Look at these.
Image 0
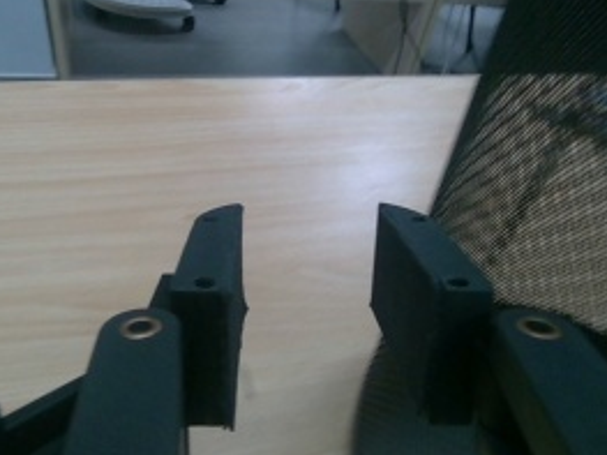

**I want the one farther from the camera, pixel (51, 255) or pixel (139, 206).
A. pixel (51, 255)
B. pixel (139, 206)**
B.

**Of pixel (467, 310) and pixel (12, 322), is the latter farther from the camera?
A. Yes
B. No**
A.

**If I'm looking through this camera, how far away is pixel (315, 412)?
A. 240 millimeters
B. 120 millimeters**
A.

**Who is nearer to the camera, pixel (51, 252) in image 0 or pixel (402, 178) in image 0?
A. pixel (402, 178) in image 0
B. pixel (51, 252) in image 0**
B.

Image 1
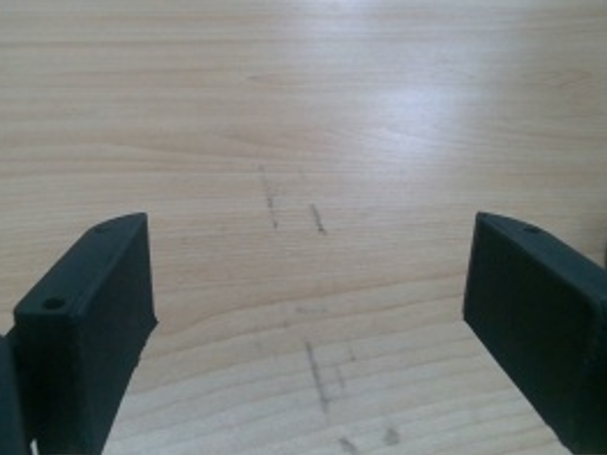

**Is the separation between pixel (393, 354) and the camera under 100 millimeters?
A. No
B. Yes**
A.

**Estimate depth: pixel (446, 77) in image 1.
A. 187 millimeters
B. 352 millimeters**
B.

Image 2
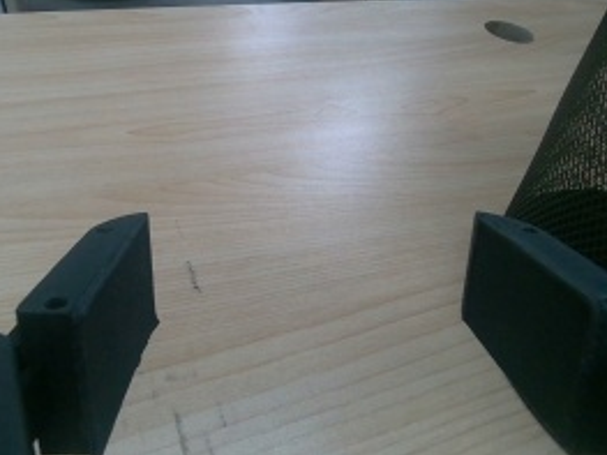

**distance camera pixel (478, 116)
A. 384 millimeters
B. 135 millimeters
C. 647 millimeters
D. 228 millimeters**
A.

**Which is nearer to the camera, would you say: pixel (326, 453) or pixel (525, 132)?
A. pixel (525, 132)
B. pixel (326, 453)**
B.

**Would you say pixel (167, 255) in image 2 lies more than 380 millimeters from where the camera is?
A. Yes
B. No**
B.

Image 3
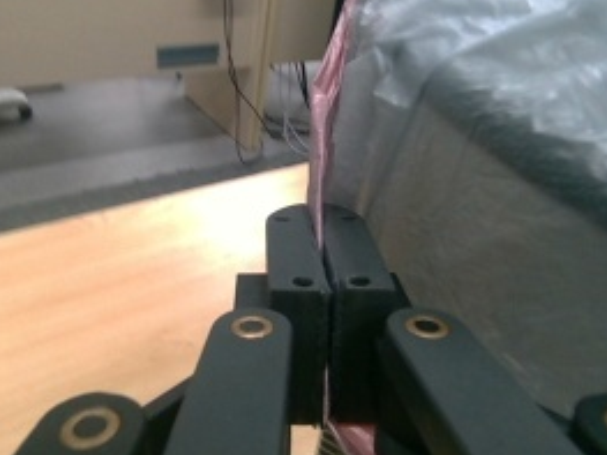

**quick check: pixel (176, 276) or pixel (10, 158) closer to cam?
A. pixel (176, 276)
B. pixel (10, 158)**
A.

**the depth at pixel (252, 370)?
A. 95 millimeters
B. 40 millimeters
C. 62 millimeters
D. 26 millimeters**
C.

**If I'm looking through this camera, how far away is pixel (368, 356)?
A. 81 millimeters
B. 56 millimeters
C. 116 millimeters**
A.

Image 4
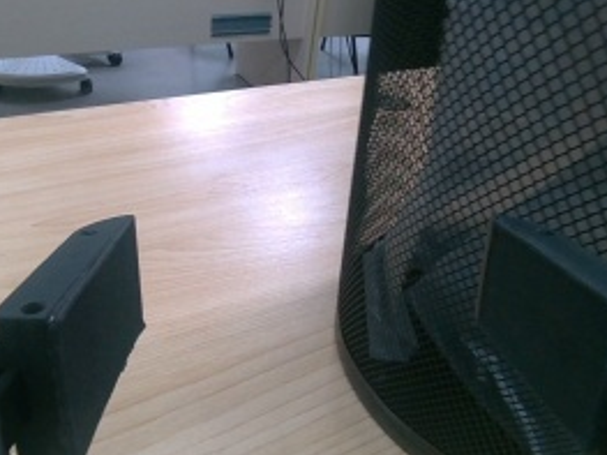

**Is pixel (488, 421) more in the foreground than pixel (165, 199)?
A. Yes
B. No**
A.

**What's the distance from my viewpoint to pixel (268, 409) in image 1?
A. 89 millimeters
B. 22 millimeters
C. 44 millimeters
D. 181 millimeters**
D.

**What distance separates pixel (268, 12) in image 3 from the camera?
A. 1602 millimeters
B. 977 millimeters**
A.

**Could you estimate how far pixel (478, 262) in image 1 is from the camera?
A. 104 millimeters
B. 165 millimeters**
A.

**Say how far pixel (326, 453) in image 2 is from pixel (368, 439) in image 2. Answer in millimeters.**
18 millimeters

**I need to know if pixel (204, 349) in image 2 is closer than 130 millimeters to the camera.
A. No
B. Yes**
A.

